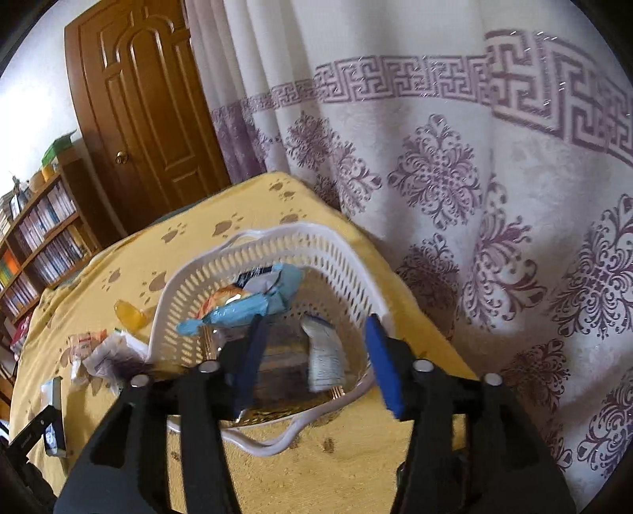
### I wonder if the white packet at 325,356 is further away from the camera than the curtain at 475,158.
no

### Tell me the distance from the viewpoint to the point at 440,350. Measure in millimeters. Roughly is fine. Say it as you would aloud.
one hundred fifty-eight millimetres

### In terms of distance to the camera, which is greater: the light blue packet at 253,305 or the point at 411,135?
the point at 411,135

### More than 1000 millimetres between the camera and the point at 205,220?
no

### Which of these is closer to the viewer: the point at 127,310 or the point at 515,259?
the point at 515,259

### What distance separates the point at 140,229 from the camera? Measure in millimeters. Roughly is fine. Say it as you would aloud.
one thousand two hundred nine millimetres

